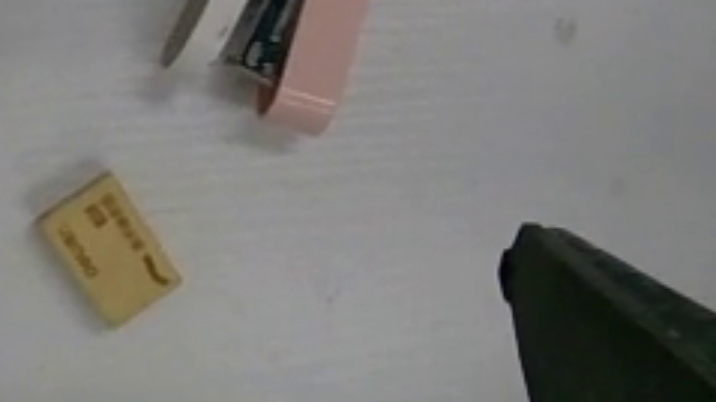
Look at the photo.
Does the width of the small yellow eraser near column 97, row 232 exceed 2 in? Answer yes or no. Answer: No
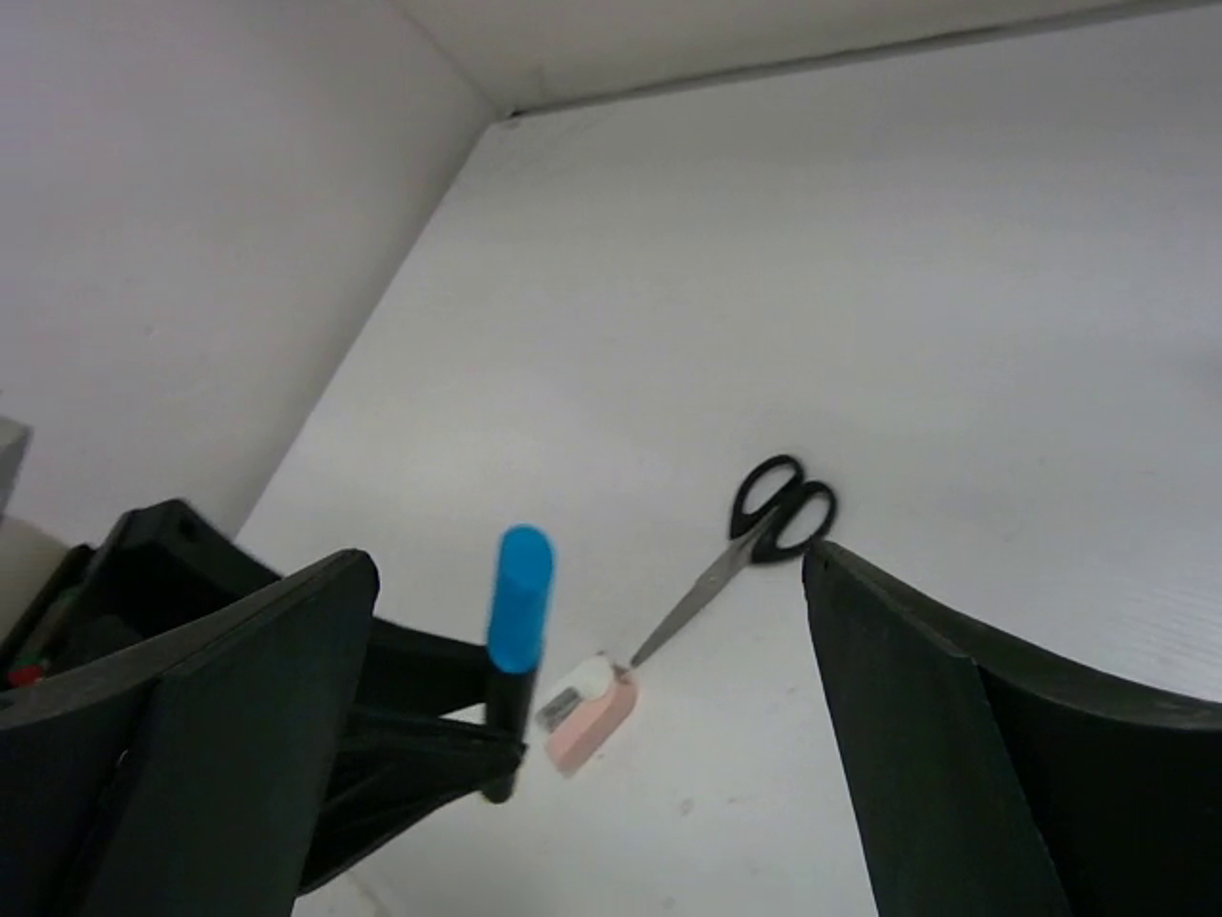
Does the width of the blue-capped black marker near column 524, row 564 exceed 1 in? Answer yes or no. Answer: No
